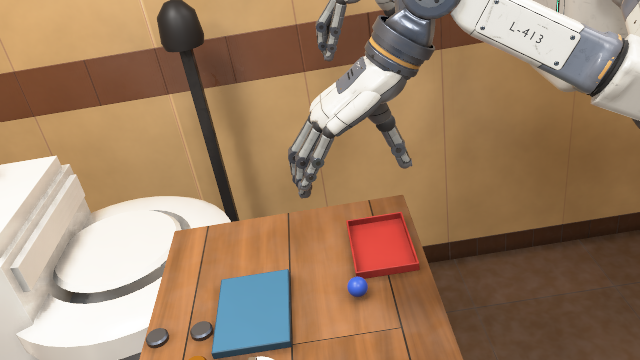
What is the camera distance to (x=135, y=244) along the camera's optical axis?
1196mm

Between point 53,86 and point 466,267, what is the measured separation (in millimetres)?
1441

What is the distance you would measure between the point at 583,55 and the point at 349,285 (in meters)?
0.408

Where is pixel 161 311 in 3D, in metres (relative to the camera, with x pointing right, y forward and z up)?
(-0.225, 0.791, -0.187)

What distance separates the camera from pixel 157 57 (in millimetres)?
1559

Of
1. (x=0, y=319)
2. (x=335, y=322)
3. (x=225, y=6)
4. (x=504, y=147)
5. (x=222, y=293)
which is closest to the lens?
(x=335, y=322)

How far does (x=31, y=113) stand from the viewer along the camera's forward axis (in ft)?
5.310

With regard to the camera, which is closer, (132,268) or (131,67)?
(132,268)

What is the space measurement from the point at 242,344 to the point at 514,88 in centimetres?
128.8

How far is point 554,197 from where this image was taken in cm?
189.0

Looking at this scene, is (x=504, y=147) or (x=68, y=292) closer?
(x=68, y=292)

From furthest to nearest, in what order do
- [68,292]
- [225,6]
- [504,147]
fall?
[504,147] > [225,6] > [68,292]

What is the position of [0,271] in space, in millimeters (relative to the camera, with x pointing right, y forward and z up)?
(-568, 990, -163)

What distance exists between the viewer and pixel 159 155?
171.5 cm

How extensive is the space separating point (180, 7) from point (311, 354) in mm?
964

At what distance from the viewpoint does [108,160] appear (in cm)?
171.3

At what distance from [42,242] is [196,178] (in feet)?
2.258

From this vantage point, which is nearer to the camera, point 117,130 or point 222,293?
point 222,293

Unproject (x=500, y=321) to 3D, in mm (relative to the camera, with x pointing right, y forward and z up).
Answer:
(557, 1720, -437)

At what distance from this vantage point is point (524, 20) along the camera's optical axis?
49.6 cm

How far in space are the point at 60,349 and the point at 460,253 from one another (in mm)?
1372

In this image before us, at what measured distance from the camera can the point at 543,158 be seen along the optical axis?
5.935ft

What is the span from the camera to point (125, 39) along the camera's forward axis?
1.530m
